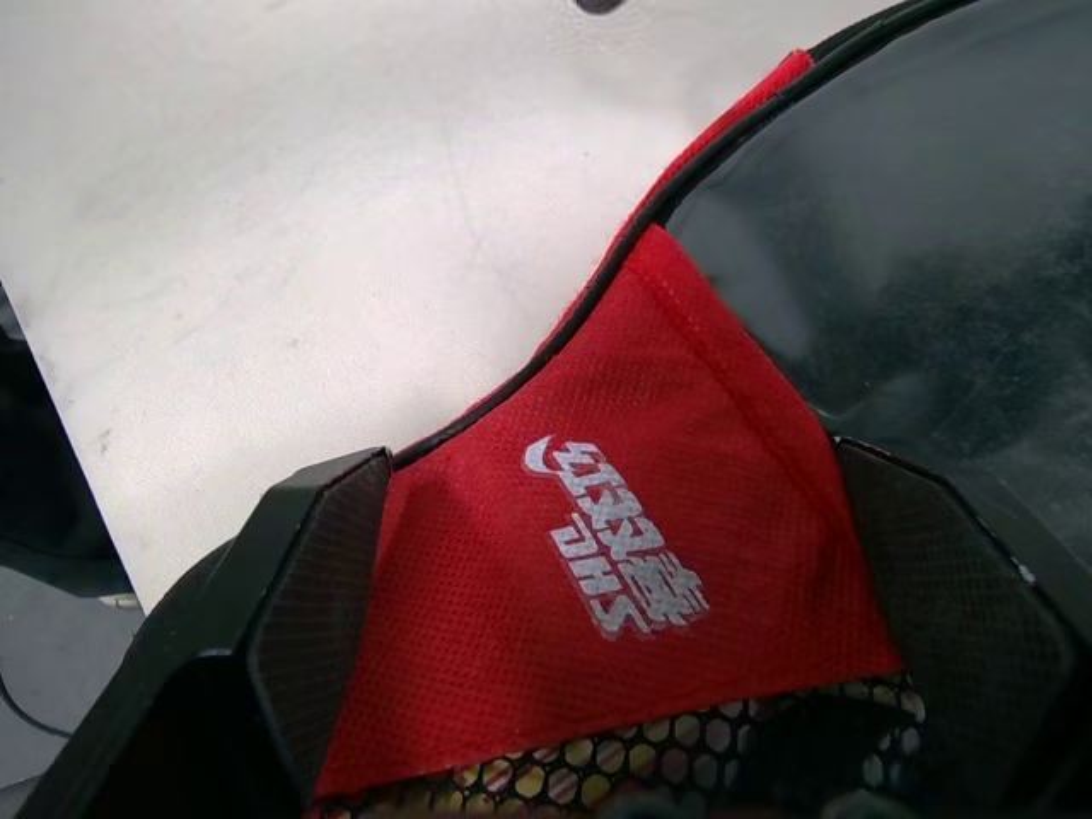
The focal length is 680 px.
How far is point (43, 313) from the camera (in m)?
0.171
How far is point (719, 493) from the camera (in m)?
0.099
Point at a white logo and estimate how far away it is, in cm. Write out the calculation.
Position in the image: (611, 541)
Opposite edges: (530, 444), (668, 627)
Size in pixels = √((668 − 530)² + (627 − 444)²) = 229 px
True size ≈ 3.3 cm
Distance = focal length × true size / size in pixels = 680 × 3.3 / 229 = 9.8 cm
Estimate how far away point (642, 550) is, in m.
0.094
